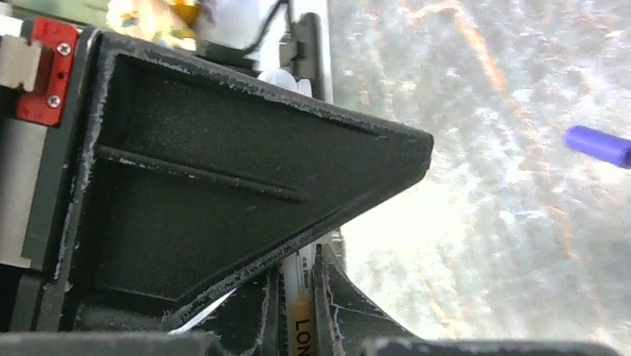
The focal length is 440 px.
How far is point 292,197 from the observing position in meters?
0.114

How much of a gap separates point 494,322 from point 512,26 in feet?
0.579

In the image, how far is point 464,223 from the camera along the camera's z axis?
0.281 metres

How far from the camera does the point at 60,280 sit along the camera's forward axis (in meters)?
0.094

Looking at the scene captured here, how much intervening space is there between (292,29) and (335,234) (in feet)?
0.770

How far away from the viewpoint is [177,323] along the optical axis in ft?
0.353

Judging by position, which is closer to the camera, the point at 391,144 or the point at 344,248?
the point at 391,144

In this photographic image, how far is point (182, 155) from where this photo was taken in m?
0.106

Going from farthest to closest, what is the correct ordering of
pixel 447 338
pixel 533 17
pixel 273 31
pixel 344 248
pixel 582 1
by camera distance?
pixel 273 31 > pixel 344 248 > pixel 447 338 > pixel 533 17 > pixel 582 1

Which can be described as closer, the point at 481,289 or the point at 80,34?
the point at 80,34

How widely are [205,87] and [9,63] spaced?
0.039 metres

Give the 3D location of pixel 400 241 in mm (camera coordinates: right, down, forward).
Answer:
(63, 48, 324)

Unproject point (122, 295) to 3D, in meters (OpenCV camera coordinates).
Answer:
(-0.047, 0.029, 0.104)

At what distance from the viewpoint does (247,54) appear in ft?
1.867

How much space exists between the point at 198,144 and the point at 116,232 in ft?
0.095

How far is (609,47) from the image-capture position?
22.4 cm

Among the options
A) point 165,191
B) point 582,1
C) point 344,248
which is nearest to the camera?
point 165,191

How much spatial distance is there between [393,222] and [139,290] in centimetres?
24.9

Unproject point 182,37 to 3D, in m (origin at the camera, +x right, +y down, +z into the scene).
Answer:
(-0.209, -0.220, 0.695)

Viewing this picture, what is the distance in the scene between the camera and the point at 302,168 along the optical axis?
0.115 metres

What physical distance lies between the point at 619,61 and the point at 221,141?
0.691 feet

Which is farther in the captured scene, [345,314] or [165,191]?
[165,191]

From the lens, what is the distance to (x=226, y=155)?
0.109 m
